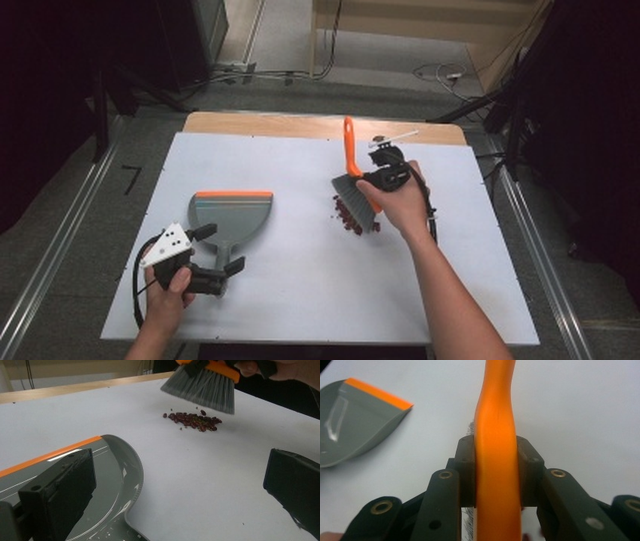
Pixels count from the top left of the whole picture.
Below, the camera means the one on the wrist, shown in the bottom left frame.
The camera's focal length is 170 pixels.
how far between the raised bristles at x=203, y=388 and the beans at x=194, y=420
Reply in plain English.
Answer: From the raised bristles at x=203, y=388 to the beans at x=194, y=420 it is 7.5 cm.
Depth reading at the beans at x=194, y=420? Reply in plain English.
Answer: From the viewpoint of this photo, the beans at x=194, y=420 are 36.6 cm away.
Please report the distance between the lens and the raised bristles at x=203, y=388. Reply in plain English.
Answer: The distance between the camera and the raised bristles at x=203, y=388 comes out to 30.8 cm.
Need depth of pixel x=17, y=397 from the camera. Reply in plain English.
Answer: Pixel x=17, y=397 has a depth from the camera of 36.6 cm.
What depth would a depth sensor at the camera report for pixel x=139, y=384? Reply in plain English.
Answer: Pixel x=139, y=384 appears at a camera distance of 49.4 cm.
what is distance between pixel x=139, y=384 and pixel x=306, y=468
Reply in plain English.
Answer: Straight-line distance, pixel x=139, y=384 to pixel x=306, y=468: 48.0 cm.
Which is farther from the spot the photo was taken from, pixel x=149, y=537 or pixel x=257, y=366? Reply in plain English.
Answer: Of pixel x=149, y=537 and pixel x=257, y=366, the one sitting further away is pixel x=257, y=366.
